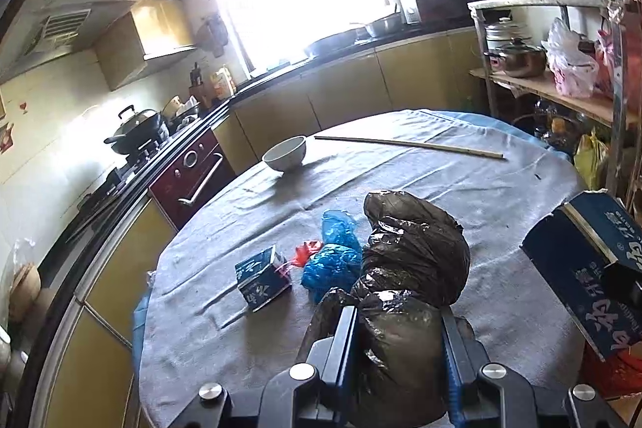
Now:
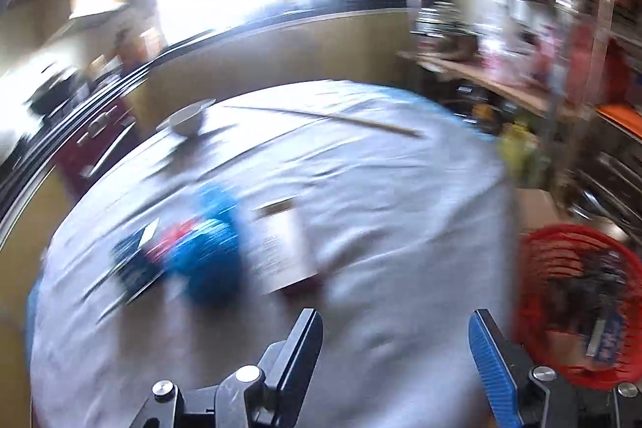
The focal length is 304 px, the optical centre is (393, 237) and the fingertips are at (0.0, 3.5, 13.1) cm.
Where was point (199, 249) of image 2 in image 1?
[327, 268]
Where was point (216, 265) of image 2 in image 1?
[342, 281]
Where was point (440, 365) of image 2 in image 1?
[528, 350]
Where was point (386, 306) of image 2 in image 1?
[487, 304]
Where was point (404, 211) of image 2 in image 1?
[497, 227]
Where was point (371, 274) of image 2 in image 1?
[476, 280]
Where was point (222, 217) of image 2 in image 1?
[342, 240]
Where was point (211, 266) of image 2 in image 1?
[338, 282]
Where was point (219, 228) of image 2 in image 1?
[342, 250]
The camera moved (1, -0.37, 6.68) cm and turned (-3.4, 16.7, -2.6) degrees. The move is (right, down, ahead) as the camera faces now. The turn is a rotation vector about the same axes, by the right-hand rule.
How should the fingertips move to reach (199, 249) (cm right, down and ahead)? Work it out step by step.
Same point in image 1: (327, 268)
Lens distortion: too large to triangulate
Estimated depth ≈ 22.4 cm
Right of the camera ≈ -16.8 cm
Down from the camera ≈ 1.0 cm
Offset = (right, down, depth) - fingertips = (-16.8, 1.0, 22.4) - (0.0, 3.5, 13.1) = (-16.8, -2.5, 9.3) cm
Between the fingers? no
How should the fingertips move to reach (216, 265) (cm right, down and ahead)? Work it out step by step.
Same point in image 1: (342, 281)
Lens distortion: too large to triangulate
Estimated depth ≈ 23.4 cm
Right of the camera ≈ -15.5 cm
Down from the camera ≈ 2.5 cm
Offset = (right, down, depth) - fingertips = (-15.5, 2.5, 23.4) - (0.0, 3.5, 13.1) = (-15.5, -1.0, 10.3) cm
Between the fingers? no
